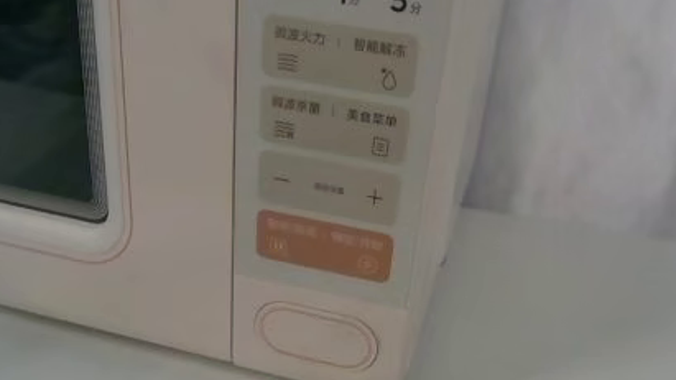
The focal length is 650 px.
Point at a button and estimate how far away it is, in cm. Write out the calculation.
Location: (296, 331)
Opposite edges: (255, 320), (378, 351)
Size in pixels = sqrt((378 - 255)^2 + (351 - 320)^2) = 127 px
True size ≈ 5.8 cm
Distance from the camera = focal length * true size / size in pixels = 650 * 5.8 / 127 = 29.7 cm
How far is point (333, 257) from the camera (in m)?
0.272
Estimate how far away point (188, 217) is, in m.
0.282
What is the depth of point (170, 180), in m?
0.276
